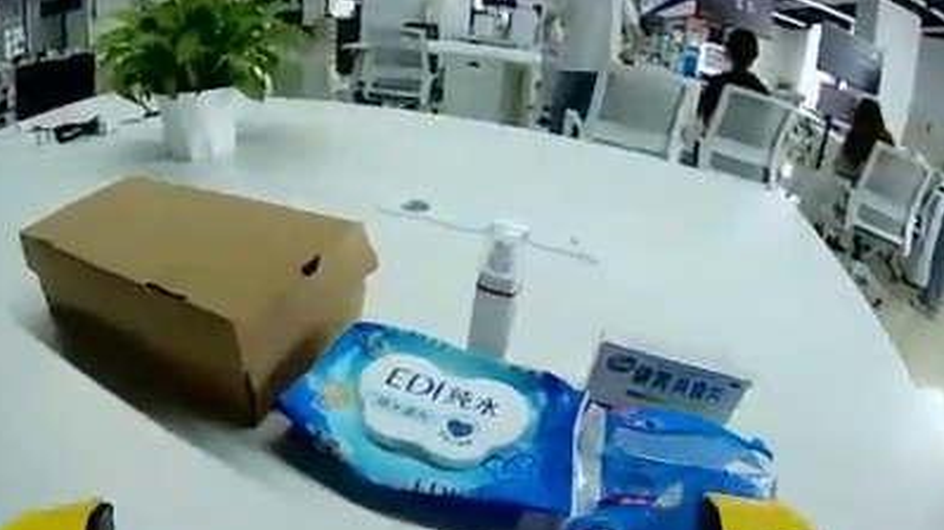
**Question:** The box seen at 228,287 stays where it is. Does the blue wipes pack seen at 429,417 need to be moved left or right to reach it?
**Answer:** left

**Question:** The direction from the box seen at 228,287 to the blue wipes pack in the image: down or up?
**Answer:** down

